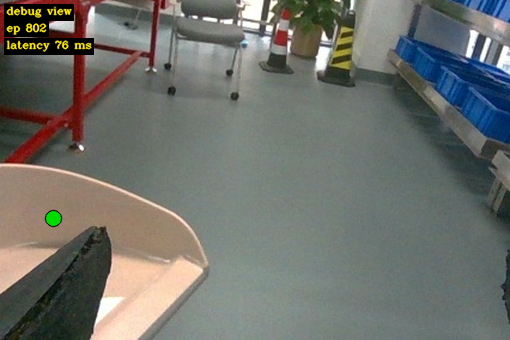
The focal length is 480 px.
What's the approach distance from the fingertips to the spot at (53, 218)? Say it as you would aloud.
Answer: Eighteen centimetres.
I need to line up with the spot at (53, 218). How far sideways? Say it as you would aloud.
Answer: Sixteen centimetres to the left.
